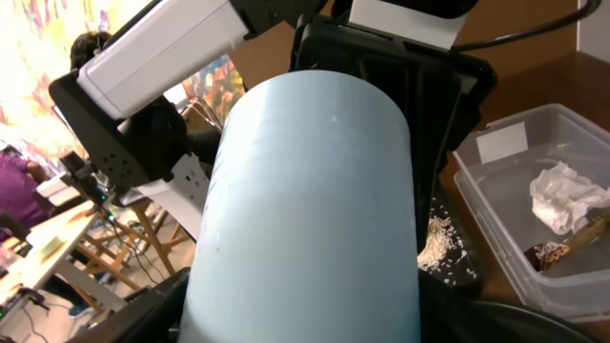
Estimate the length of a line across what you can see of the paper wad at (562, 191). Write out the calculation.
Real size ≈ 8.7 cm
Edges: (541, 171), (587, 216)
Apparent size = √((587 − 541)² + (216 − 171)²) = 64 px
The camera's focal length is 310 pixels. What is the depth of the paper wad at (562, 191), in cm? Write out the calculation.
Distance from the camera = focal length × real size / apparent size = 310 × 8.7 / 64 = 42.1 cm
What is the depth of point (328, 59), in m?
0.137
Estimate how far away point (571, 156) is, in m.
0.533
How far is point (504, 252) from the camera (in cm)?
46.6
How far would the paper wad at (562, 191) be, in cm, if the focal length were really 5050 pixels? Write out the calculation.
Distance from the camera = focal length × real size / apparent size = 5050 × 8.7 / 64 = 686.5 cm
